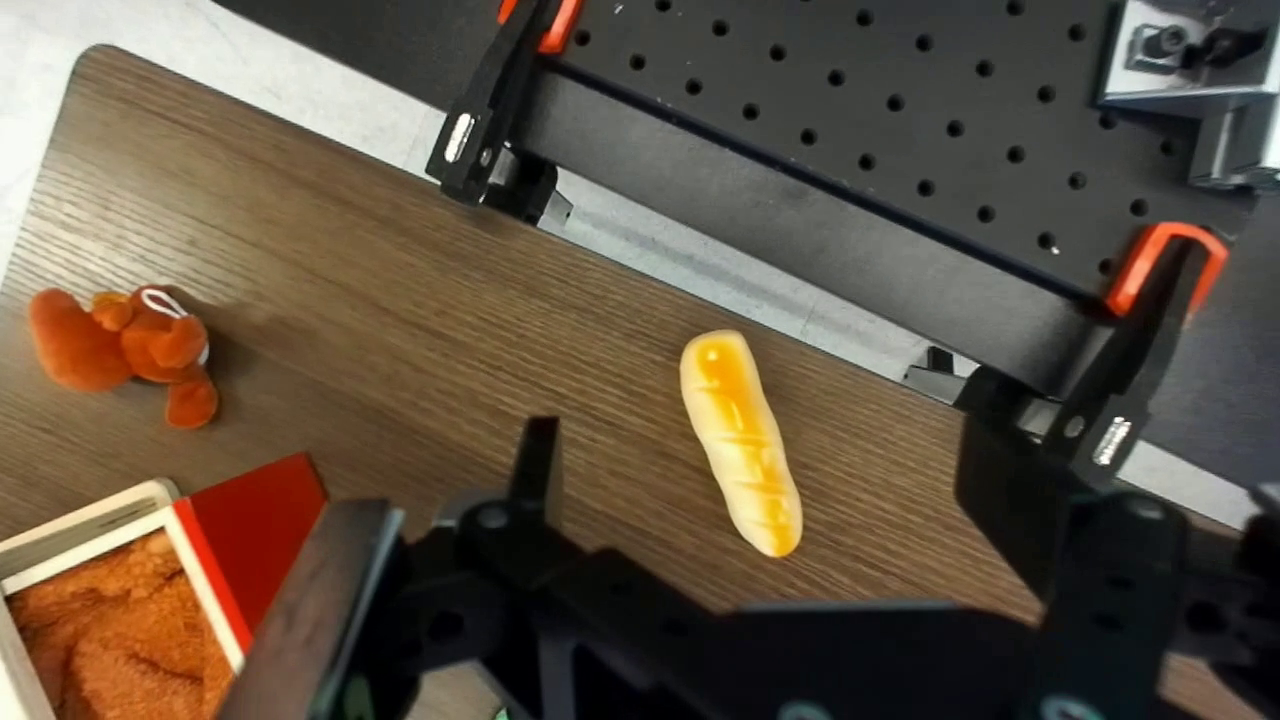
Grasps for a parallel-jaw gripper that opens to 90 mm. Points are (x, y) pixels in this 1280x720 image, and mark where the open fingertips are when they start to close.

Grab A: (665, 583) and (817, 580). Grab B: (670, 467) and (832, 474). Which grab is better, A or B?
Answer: B

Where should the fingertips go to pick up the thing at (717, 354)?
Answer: [[682, 459], [801, 419]]

